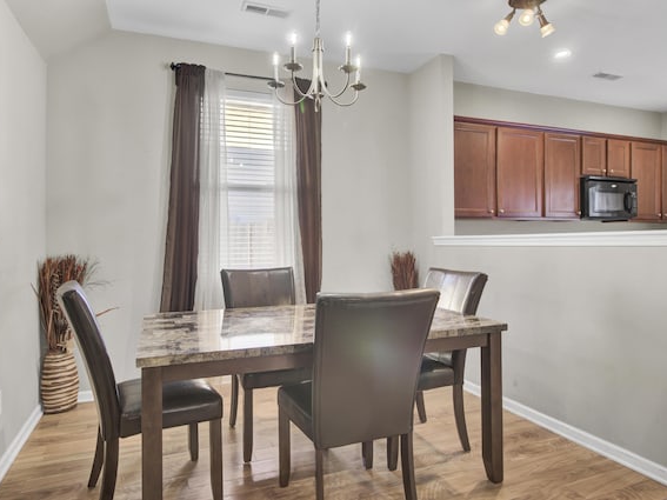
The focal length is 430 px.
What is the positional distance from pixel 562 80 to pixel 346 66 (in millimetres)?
3444

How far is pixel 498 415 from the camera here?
2.10 metres

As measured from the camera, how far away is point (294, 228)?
12.4ft

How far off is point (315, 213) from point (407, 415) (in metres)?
2.31

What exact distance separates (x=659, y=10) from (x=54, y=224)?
4.64m

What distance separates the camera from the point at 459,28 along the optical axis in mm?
3400

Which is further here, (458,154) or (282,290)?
(458,154)

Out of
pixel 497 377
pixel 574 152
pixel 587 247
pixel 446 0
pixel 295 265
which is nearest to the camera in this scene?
pixel 497 377

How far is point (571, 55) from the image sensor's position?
12.8 feet

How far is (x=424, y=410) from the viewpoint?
2.78 metres

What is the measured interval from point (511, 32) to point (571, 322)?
7.64ft

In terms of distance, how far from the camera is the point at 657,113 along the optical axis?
18.7ft

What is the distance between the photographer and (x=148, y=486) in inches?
59.2

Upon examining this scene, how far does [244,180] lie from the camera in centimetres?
369

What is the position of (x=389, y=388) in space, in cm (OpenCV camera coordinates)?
(22, 55, 171)

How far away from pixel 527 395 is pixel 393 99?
2888 millimetres

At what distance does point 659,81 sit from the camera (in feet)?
15.0

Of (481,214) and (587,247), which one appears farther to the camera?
(481,214)

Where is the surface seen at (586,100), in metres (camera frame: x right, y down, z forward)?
(2.98, -1.76, 5.17)

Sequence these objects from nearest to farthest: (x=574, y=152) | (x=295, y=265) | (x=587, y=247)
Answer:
(x=587, y=247) → (x=295, y=265) → (x=574, y=152)

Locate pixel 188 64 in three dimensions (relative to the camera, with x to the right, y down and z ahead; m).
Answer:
(-1.18, -1.51, 3.47)

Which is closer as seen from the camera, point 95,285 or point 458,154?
point 95,285

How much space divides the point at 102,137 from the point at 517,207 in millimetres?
3804
